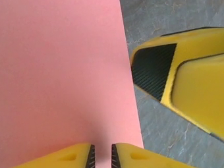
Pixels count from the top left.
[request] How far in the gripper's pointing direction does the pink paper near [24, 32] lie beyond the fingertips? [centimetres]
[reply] 1.2
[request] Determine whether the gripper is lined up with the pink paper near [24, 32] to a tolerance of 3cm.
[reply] No.
